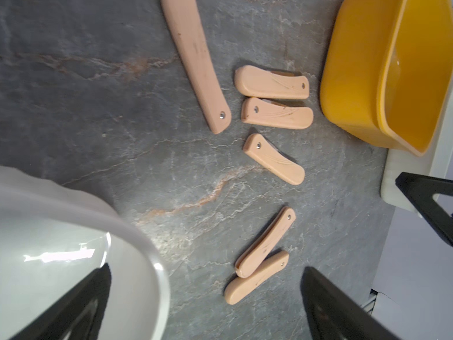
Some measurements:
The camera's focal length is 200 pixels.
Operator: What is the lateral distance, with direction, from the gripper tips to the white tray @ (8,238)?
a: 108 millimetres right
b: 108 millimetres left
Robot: b
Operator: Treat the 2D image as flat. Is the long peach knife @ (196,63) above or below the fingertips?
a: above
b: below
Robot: a
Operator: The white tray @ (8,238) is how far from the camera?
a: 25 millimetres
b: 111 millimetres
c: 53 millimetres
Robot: b
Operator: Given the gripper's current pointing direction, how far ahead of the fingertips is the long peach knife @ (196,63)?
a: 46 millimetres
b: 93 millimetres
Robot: b
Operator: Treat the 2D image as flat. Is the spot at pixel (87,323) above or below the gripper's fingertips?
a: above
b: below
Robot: b
